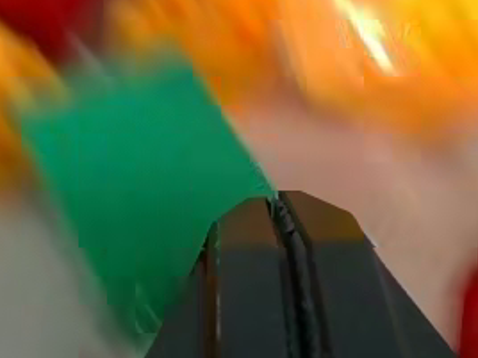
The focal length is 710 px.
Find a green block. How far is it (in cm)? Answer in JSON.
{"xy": [140, 161], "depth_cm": 12.0}
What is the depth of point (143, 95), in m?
0.128
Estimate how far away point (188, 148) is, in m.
0.123
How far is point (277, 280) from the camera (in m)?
0.071
